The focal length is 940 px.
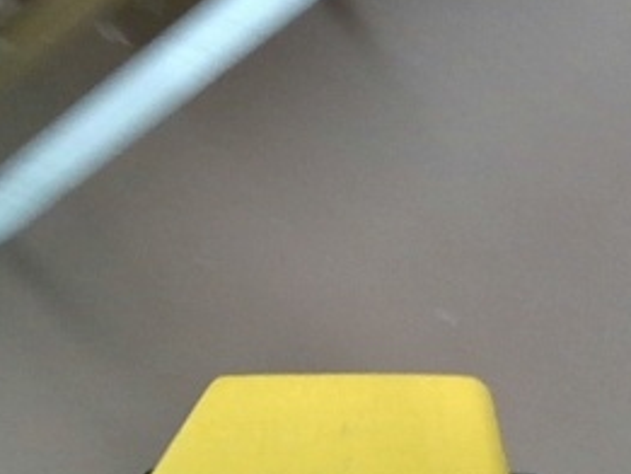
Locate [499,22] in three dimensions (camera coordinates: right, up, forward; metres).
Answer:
(0.075, 0.088, 0.373)

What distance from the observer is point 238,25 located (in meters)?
0.230

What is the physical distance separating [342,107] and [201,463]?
262 millimetres

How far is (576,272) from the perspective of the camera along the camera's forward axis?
387 mm

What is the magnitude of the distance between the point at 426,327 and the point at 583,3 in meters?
0.149

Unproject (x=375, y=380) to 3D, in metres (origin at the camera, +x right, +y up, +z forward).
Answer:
(0.011, -0.026, 0.169)

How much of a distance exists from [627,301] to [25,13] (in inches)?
10.73

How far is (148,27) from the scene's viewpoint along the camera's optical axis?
1.247ft

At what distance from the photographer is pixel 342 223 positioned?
39.0cm

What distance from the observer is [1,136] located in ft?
1.286

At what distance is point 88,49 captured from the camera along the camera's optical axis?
384mm

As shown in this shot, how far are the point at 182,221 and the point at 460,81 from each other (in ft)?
0.420

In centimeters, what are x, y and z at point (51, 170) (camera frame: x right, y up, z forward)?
(-6.6, 1.7, 24.2)

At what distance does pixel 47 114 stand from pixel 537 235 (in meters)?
0.207

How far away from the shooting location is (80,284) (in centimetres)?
40.0

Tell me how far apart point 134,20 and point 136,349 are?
13.6cm

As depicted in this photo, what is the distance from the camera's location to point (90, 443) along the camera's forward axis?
1.349 feet

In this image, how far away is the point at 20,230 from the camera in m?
0.398
